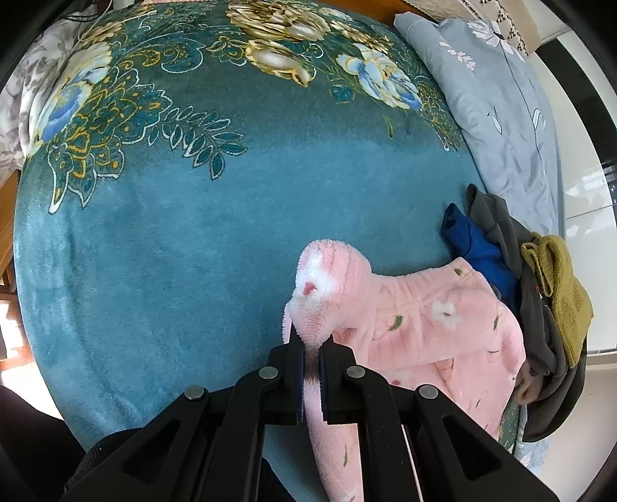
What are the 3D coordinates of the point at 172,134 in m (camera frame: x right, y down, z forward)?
(-0.123, -0.122, 0.168)

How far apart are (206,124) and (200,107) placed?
26 millimetres

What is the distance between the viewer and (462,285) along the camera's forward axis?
0.227 m

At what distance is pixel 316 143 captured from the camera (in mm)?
229

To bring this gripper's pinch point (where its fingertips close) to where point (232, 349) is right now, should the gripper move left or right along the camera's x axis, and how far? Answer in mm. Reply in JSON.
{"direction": "left", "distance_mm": 56}

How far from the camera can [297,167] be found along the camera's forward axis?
21.5cm

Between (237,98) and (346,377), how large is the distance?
26.7 cm

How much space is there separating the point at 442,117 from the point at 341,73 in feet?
0.870

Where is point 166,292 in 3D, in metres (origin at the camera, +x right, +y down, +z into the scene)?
(-0.104, 0.019, 0.154)

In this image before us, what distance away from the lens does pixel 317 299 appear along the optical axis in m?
0.115

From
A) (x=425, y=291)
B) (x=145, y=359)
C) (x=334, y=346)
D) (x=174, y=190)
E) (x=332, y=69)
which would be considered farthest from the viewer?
(x=332, y=69)

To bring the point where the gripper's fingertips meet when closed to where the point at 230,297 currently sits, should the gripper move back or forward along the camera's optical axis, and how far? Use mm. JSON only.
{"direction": "forward", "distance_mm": 43}

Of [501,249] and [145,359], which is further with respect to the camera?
[501,249]

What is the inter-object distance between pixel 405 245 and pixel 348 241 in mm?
79

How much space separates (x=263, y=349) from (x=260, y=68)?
0.320 m

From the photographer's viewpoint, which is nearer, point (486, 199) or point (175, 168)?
point (175, 168)

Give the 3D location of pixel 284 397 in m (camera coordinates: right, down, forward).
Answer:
(-0.008, 0.044, 0.071)

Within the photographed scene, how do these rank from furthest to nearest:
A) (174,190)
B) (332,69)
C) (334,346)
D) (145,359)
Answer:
(332,69), (174,190), (145,359), (334,346)

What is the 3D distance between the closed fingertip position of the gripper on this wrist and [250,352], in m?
0.068

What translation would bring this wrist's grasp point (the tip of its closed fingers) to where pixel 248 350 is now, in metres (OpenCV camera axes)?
(-0.044, 0.030, 0.041)

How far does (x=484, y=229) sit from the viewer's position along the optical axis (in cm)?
31.6

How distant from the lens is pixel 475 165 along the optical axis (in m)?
0.394

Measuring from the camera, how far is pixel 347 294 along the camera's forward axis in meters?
0.122

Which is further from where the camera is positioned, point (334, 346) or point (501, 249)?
point (501, 249)

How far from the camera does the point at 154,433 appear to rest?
0.045 meters

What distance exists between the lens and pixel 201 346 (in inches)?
6.22

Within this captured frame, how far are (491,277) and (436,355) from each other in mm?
209
